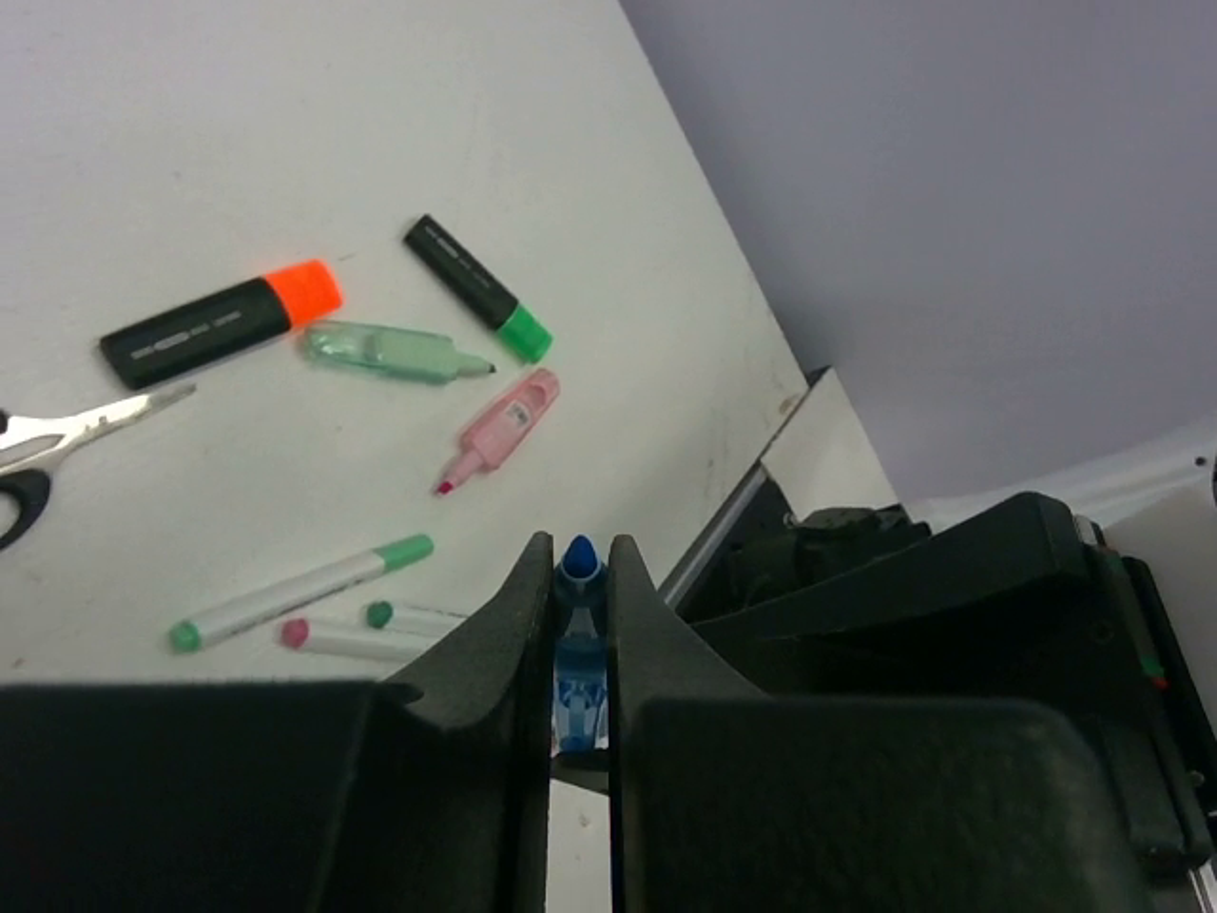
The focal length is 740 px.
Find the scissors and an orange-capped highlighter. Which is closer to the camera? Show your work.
Scissors: at (27, 465), depth ≈ 26.7 cm
Orange-capped highlighter: at (213, 328), depth ≈ 31.5 cm
Compare the depths: 26.7 < 31.5
Closer: scissors
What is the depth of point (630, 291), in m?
0.559
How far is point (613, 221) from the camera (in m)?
0.563
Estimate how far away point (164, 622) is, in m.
0.288
